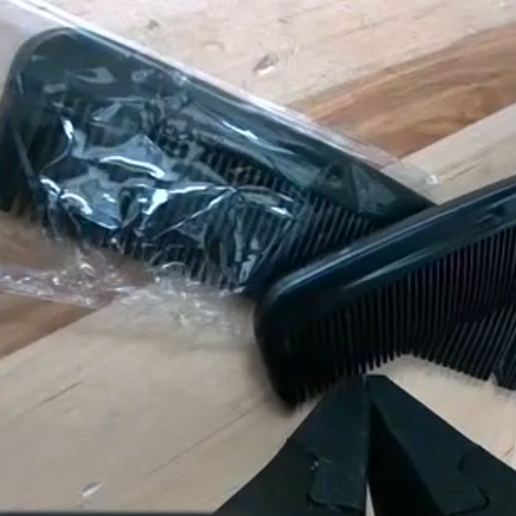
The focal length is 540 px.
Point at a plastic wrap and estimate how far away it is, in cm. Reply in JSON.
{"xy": [161, 176], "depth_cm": 8.3}
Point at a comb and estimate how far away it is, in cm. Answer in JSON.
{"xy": [429, 273], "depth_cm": 10.2}
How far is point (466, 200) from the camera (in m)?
0.103
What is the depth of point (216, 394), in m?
0.094
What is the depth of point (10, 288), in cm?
7.6
